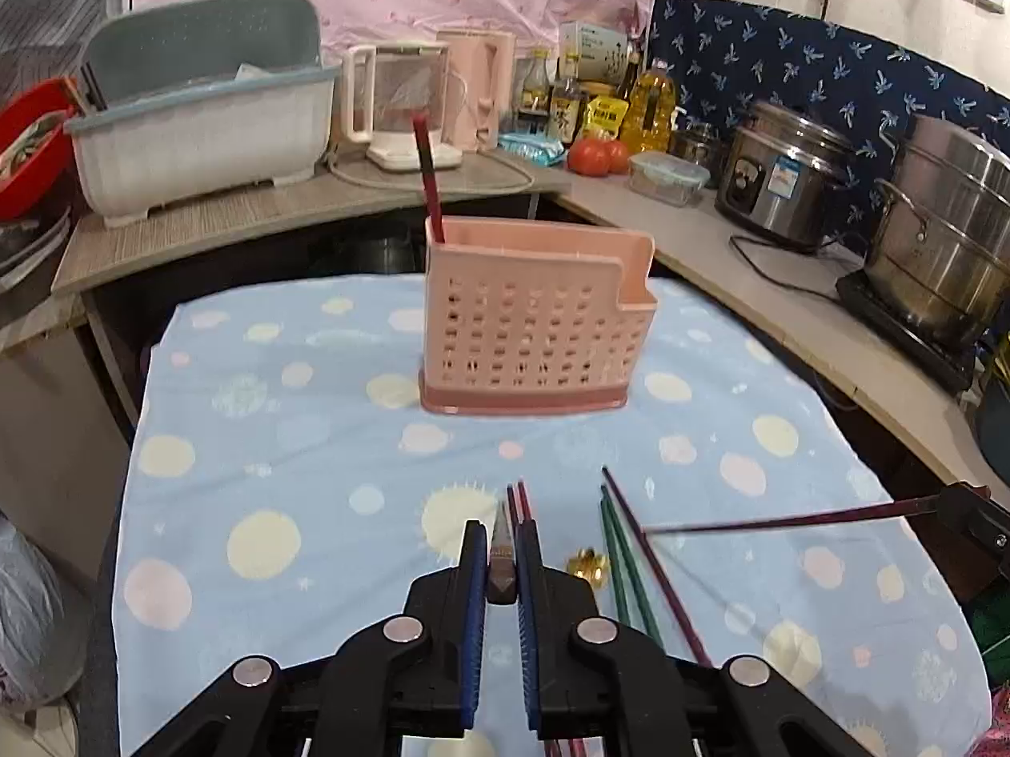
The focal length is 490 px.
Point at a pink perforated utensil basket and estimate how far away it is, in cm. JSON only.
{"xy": [536, 323], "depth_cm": 36.5}
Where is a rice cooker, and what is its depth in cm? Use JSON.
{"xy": [788, 175], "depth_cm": 71.7}
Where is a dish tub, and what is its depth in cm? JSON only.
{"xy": [204, 143], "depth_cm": 50.6}
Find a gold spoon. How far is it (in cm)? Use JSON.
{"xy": [590, 563], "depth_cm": 30.7}
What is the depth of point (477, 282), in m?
0.337
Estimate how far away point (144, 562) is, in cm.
24.9
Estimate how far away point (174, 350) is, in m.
0.416
